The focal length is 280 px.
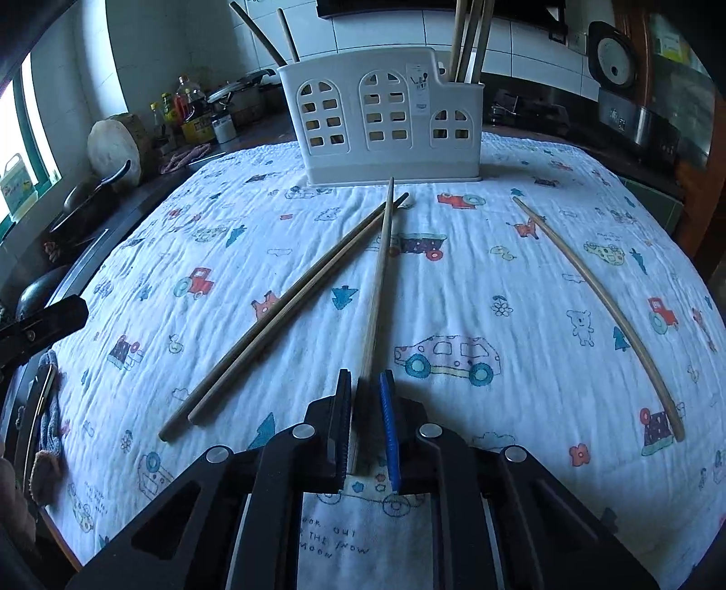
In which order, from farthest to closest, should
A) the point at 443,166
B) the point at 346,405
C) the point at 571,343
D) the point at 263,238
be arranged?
the point at 443,166
the point at 263,238
the point at 571,343
the point at 346,405

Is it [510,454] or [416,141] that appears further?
[416,141]

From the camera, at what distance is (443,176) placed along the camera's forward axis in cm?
25.8

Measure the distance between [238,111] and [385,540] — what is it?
3.744 feet

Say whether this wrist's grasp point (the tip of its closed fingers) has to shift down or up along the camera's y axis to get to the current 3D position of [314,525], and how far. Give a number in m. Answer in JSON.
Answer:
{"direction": "down", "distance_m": 0.054}

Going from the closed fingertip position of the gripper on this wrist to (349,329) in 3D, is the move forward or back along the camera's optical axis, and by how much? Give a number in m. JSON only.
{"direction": "forward", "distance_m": 0.025}

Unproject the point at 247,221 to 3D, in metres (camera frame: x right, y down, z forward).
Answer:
(-0.115, -0.088, 0.255)

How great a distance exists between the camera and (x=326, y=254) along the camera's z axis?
0.192m

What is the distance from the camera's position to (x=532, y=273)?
162mm

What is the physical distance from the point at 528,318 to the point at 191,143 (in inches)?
40.54

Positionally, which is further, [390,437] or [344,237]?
[344,237]

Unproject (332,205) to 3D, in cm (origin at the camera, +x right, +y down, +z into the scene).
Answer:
(-2.7, -9.7, 24.9)

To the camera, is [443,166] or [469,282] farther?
[443,166]

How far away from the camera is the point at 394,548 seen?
0.080 metres

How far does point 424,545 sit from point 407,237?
7.47 inches

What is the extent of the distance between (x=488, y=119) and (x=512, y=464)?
76.0 cm

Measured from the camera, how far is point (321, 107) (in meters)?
0.215

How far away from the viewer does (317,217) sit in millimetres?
236

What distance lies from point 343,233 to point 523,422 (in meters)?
0.179

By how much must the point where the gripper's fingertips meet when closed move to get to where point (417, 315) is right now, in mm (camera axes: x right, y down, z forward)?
(30, -33, 24)

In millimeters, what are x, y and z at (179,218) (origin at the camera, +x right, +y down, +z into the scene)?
(-248, -123, 308)

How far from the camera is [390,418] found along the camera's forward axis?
0.089m

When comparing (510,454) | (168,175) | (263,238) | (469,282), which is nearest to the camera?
(510,454)

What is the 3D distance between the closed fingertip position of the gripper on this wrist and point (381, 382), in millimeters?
16

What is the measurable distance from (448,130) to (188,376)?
0.970 feet

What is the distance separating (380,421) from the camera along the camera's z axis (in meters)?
0.118

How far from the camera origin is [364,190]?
263 mm
